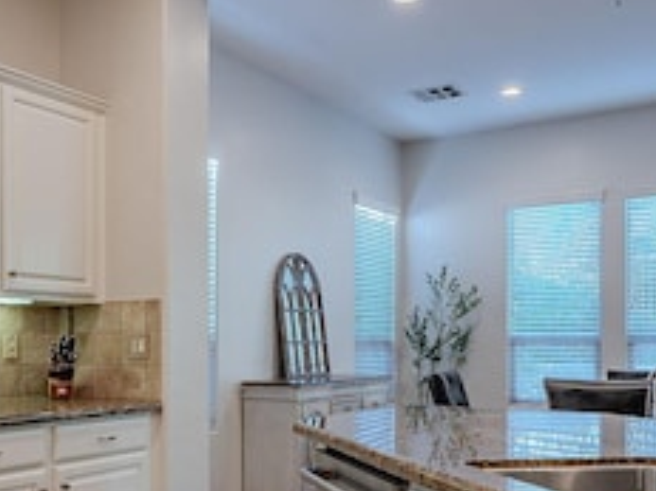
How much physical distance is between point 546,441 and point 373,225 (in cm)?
533

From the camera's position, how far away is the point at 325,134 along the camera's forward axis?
6.75 meters

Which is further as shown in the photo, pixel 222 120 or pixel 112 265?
pixel 222 120

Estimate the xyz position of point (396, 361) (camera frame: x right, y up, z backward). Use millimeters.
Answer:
(583, -1085, -7830)

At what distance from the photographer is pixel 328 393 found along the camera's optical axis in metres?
5.61

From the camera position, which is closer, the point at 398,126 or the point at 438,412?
the point at 438,412

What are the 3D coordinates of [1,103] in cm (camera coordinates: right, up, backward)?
(-133, 57, -333)

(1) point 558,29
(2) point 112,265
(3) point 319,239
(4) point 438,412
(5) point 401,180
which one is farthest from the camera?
(5) point 401,180

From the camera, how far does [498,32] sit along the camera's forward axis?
542cm

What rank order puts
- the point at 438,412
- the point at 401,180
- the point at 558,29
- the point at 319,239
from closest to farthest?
1. the point at 438,412
2. the point at 558,29
3. the point at 319,239
4. the point at 401,180

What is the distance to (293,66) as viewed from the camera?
588 cm

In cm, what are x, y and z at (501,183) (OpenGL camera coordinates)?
(144, 50, -773)

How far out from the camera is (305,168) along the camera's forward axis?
6.42m

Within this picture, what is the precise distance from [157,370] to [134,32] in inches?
60.5

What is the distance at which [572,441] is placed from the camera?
2.24 metres

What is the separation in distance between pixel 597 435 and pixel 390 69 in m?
4.01

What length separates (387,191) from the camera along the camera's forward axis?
783 cm

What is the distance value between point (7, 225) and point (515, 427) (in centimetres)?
208

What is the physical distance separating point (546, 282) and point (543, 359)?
648mm

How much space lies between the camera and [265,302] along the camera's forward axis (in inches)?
228

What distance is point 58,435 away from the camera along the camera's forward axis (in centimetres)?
307

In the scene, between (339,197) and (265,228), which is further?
(339,197)

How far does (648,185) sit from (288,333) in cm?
322
